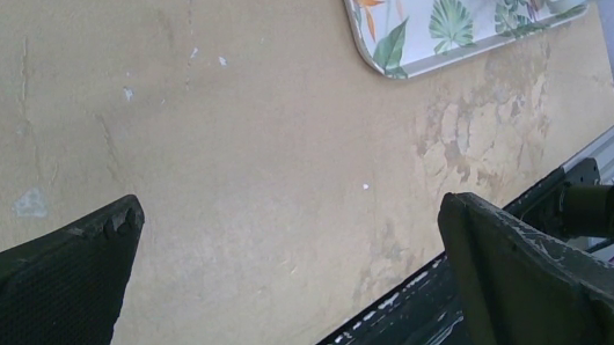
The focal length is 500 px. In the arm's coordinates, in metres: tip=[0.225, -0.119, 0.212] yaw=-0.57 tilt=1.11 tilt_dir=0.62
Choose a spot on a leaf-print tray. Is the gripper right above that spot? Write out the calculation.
Leaf-print tray: at (440, 5)
Where the gripper would land: (117, 198)
Error right in the picture ≈ 0.298 m
Error up in the picture ≈ 0.193 m
Picture right, in the arm's axes = (cos(yaw), sin(yaw)) = (cos(-0.57), sin(-0.57)) = (0.842, -0.540)
Picture up, in the arm's axes = (-sin(yaw), cos(yaw)) = (0.540, 0.842)
Move = error right · picture right + error up · picture up = 0.298 · (0.842, -0.540) + 0.193 · (0.540, 0.842) = (0.355, 0.002) m
Goal = tip + move = (0.225, -0.119) + (0.355, 0.002) = (0.580, -0.117) m
Length of the move = √(0.355² + 0.002²) = 0.355 m
Lined up (within 0.02 m)? 0.355 ≥ 0.02, so no
